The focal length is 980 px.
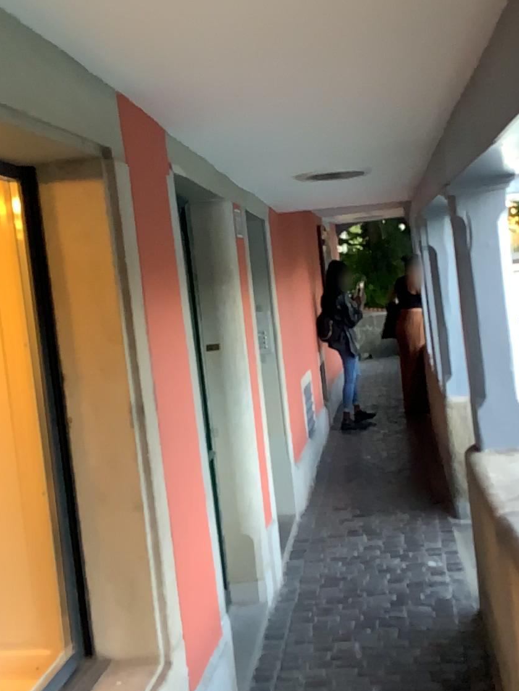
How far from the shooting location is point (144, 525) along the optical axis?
8.86ft

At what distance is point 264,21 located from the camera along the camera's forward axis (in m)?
2.15

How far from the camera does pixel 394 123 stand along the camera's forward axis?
3.55 meters

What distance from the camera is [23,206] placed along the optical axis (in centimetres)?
262

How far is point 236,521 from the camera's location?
179 inches

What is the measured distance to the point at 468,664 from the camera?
3732 millimetres

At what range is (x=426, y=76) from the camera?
286 cm

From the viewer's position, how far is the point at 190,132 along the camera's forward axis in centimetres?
347

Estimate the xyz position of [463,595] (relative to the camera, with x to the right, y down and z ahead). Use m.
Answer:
(0.94, 1.15, 4.52)

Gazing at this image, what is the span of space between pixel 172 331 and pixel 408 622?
1921mm

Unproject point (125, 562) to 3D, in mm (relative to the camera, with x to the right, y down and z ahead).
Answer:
(-365, 593, 2687)

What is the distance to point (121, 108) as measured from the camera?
9.00 ft

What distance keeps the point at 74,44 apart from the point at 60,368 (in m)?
0.86

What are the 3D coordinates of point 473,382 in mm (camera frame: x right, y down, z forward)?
(958, 165, 4379)
